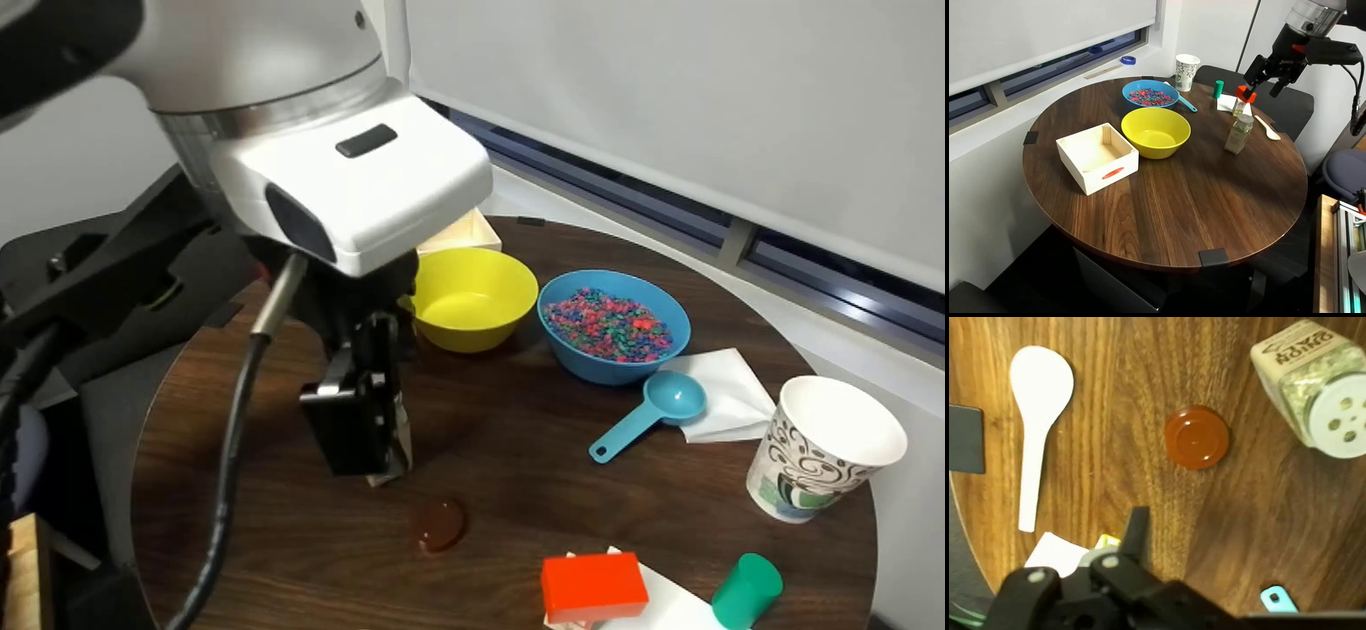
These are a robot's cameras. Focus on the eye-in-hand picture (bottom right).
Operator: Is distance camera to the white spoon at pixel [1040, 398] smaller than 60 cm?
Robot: Yes
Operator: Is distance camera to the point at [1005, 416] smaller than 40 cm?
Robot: Yes
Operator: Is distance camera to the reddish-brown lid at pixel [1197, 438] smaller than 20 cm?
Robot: No
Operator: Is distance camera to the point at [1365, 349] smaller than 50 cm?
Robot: Yes
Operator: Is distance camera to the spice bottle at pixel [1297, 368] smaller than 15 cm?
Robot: No
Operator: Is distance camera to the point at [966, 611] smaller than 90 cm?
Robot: No
